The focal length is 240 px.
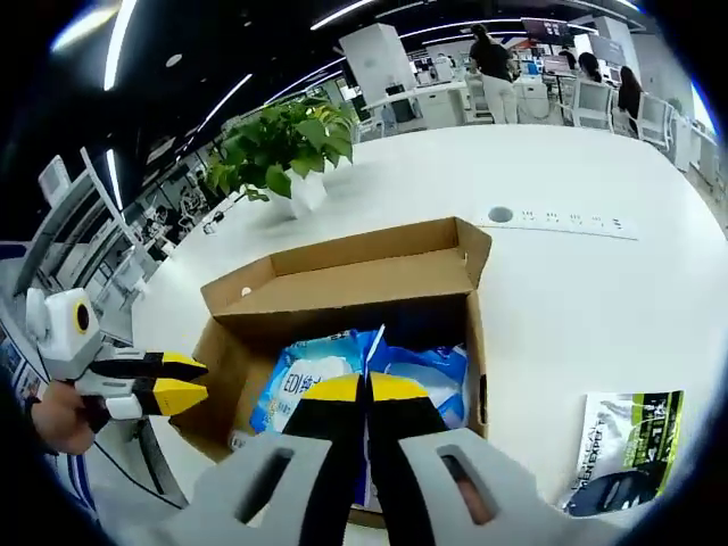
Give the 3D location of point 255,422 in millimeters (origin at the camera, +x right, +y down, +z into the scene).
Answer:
(-108, 152, 182)

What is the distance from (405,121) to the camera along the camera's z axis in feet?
12.313

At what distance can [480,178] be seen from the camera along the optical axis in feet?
1.366

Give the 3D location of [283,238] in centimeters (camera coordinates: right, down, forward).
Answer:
(-19.1, -7.1, 53.7)

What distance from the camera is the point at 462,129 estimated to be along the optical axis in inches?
26.56

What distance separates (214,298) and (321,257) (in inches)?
6.52

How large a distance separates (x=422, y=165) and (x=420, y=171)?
35 millimetres

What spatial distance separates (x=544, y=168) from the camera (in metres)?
0.364

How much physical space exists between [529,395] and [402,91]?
5336mm

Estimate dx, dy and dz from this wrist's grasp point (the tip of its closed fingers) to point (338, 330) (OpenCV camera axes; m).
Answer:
(-0.036, 0.001, 0.085)

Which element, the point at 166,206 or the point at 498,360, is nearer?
the point at 498,360

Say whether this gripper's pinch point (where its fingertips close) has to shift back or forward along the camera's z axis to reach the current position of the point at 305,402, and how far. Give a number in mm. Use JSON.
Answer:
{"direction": "back", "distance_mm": 52}

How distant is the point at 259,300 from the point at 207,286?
79 millimetres

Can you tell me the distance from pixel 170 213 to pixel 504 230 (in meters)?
6.029

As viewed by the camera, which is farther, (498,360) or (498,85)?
(498,85)

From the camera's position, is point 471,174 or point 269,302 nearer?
point 269,302

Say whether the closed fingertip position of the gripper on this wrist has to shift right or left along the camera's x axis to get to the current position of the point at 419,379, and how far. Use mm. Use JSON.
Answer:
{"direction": "right", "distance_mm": 27}

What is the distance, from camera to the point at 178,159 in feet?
13.438

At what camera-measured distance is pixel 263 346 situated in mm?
276

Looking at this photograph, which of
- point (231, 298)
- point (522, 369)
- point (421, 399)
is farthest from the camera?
point (231, 298)

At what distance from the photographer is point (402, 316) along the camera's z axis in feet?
0.598

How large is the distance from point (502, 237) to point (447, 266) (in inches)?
5.48

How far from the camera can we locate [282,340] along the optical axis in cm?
25.4

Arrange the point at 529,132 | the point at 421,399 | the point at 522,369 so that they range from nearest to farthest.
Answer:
1. the point at 421,399
2. the point at 522,369
3. the point at 529,132

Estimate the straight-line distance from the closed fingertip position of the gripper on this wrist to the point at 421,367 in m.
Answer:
0.048

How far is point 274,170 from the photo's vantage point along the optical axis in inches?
16.09

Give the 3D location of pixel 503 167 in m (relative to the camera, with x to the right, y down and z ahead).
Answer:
(0.293, -0.214, 0.415)
